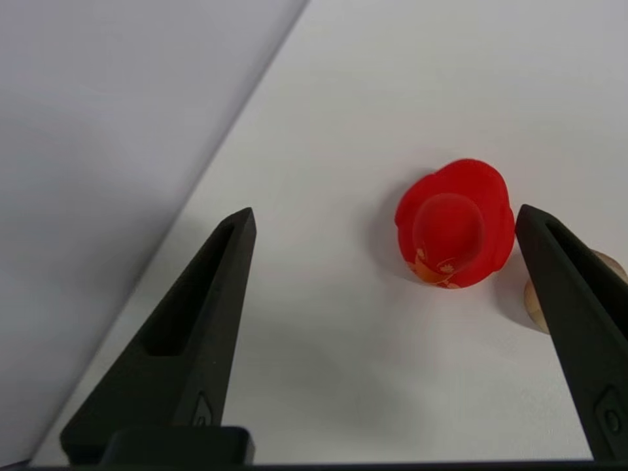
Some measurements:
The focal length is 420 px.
The spot at (301, 411) has a depth from the camera of 185mm.
The camera is separated from the duck at (454, 224) by 148mm.
From the duck at (454, 224) to the spot at (617, 36) it is 141mm.
The segment joining the spot at (326, 29) and the spot at (243, 184) has a length of 101mm.
Measured from the camera, the spot at (617, 36) is 191mm away.
The distance from the camera to the spot at (243, 184) comes out to 225mm.
Of the two, the spot at (326, 29) and the spot at (72, 123), the one nearest the camera is the spot at (72, 123).
